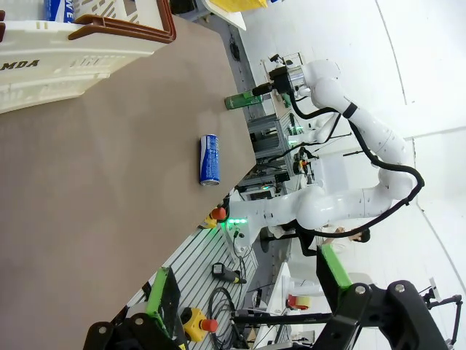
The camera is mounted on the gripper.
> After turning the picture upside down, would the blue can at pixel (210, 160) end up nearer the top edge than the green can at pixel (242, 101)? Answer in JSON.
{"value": "yes"}
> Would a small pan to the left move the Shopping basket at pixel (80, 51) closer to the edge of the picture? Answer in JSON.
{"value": "no"}
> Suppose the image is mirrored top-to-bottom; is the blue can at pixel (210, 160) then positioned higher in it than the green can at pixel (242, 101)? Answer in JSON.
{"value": "yes"}
